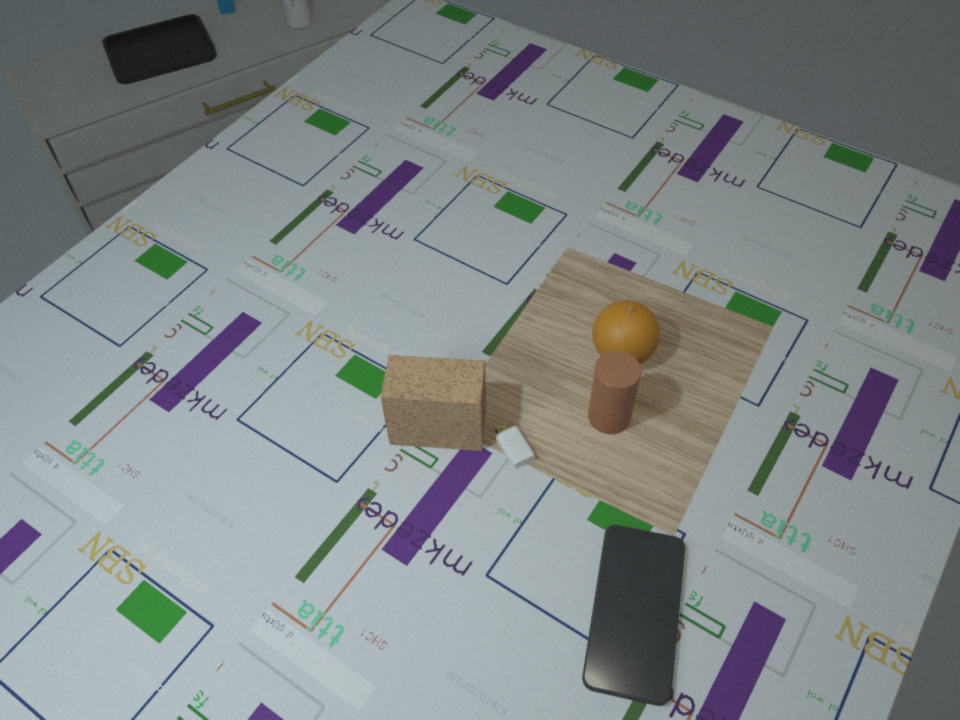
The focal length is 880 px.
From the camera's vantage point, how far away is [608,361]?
851mm

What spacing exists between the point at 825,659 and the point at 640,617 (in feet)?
0.530

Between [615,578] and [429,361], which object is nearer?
[615,578]

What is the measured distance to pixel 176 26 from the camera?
74.92 inches

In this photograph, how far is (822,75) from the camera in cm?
251.9

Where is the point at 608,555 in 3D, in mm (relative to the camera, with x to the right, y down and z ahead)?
(119, 181, 812)

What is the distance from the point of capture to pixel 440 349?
0.970 m

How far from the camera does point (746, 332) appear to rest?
3.206 ft

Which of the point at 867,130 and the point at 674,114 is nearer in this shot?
the point at 674,114

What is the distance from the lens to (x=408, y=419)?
0.854m

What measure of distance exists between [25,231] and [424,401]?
5.837 ft

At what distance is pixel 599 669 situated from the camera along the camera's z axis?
0.750 meters

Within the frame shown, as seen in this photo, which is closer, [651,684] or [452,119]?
[651,684]

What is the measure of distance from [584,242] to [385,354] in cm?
28.6

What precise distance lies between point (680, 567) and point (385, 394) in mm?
317

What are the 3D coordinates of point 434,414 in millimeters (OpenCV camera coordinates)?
(-44, 52, 843)

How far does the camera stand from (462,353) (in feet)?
3.170
